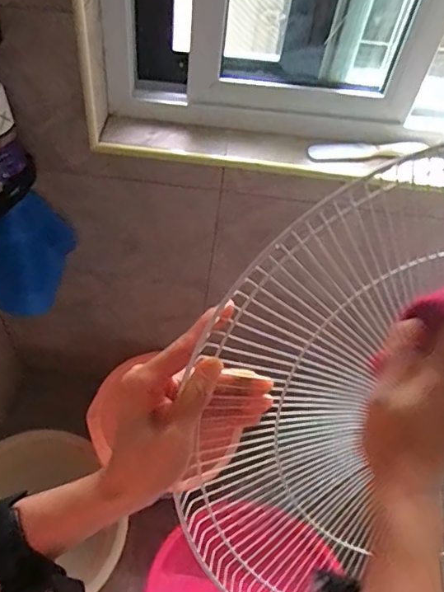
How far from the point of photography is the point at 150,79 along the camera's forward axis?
98.7cm

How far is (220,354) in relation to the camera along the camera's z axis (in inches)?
13.55

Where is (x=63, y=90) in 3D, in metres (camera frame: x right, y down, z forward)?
(-0.285, -0.365, 0.867)

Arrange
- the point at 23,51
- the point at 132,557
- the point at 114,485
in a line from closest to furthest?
the point at 114,485, the point at 23,51, the point at 132,557

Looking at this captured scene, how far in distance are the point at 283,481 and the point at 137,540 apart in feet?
3.382

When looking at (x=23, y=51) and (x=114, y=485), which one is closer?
(x=114, y=485)

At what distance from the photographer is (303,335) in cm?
36.6

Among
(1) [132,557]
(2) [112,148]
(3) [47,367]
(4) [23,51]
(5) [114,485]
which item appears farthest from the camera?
(3) [47,367]

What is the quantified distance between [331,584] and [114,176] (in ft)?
2.830

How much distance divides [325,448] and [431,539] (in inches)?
4.06

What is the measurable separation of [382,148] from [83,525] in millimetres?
907

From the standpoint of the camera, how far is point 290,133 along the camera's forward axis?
3.236 feet

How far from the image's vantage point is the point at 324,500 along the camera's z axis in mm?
426

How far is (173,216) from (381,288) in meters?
0.831

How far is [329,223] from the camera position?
1.071ft

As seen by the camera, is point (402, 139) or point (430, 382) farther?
point (402, 139)

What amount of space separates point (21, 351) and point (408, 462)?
1222 mm

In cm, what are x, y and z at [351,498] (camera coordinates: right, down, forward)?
(11.0, 17.4, 42.9)

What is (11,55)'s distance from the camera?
2.547 feet

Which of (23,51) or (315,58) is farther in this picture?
(315,58)

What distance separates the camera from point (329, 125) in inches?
38.36

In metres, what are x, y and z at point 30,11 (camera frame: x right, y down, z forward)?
(-0.301, -0.445, 0.763)

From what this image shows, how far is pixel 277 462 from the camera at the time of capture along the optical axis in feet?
1.319
